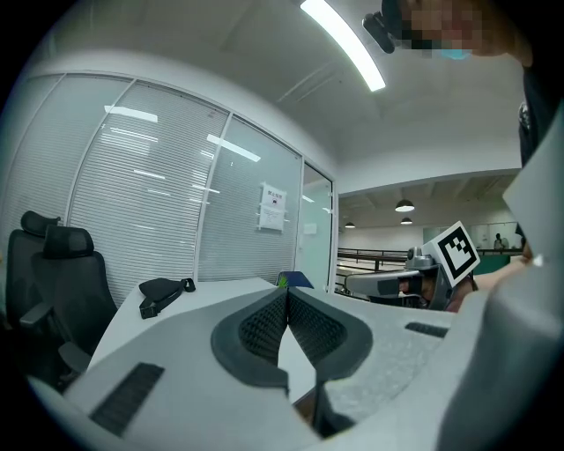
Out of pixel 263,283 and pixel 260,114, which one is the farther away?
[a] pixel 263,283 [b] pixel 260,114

[b]

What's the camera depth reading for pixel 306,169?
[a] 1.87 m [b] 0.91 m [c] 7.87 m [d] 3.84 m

[a]

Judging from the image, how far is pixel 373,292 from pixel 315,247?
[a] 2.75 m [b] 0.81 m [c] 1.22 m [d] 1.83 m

[d]

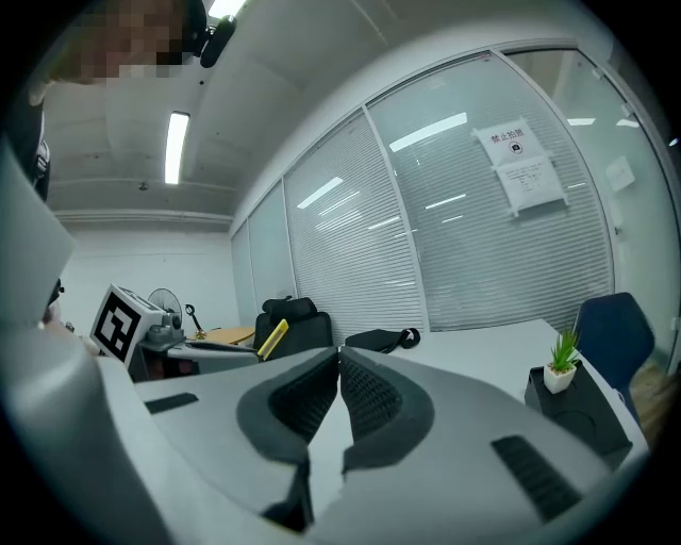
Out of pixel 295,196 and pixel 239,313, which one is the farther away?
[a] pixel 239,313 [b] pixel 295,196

[a]

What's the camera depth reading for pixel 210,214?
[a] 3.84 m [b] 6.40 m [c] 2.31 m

[c]

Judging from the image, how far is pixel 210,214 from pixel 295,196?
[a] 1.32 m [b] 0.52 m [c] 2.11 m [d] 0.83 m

[c]

